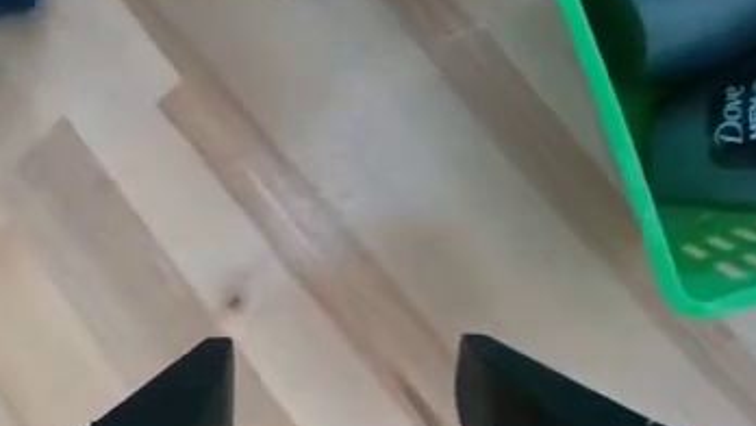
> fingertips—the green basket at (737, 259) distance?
12.2 cm in a straight line.
